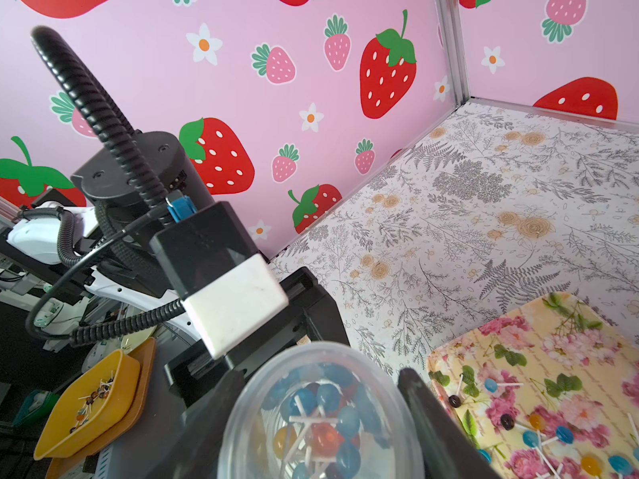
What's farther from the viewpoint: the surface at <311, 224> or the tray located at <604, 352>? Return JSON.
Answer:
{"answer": "surface at <311, 224>"}
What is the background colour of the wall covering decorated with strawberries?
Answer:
Pink
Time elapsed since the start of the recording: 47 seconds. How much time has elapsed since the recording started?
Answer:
47 seconds
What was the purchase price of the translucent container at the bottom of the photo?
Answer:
The photo cannot show this.
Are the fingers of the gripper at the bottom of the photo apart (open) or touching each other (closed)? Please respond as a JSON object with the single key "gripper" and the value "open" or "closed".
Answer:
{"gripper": "open"}
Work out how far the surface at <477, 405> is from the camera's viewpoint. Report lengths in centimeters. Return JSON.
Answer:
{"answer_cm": 34.6}
